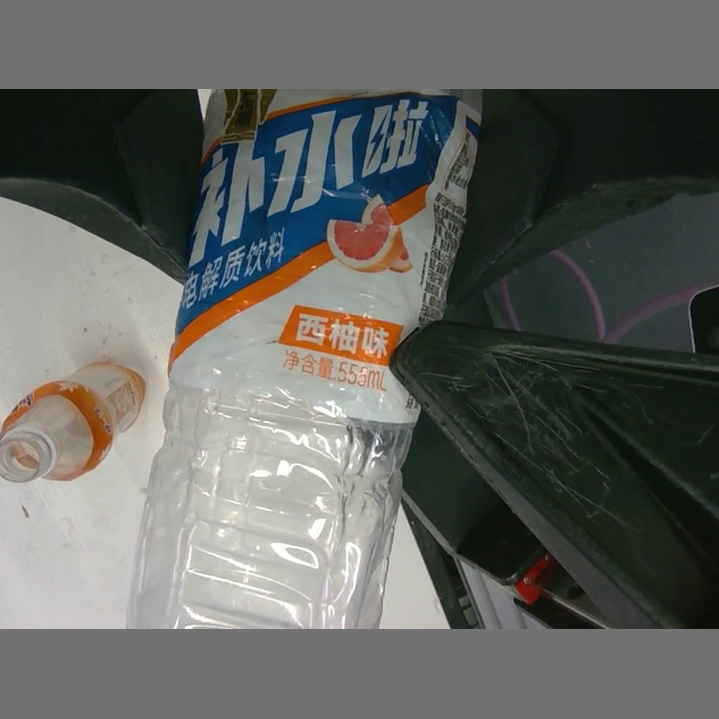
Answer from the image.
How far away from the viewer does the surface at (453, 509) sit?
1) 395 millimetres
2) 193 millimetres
2
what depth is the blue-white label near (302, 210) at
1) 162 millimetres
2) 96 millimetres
2
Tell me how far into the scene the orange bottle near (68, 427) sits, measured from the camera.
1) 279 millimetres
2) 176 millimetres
1
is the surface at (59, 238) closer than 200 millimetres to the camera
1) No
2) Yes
1
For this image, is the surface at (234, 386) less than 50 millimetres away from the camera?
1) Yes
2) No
2
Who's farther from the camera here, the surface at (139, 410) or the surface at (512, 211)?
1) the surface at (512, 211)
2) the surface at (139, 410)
2
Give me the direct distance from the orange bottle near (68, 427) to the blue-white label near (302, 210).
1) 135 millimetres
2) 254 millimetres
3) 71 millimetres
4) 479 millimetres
2
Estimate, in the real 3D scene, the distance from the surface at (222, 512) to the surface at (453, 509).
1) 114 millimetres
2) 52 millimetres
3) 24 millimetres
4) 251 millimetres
1
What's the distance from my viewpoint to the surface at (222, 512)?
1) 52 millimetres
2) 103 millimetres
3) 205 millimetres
2
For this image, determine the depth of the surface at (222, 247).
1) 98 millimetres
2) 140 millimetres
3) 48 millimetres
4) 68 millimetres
1
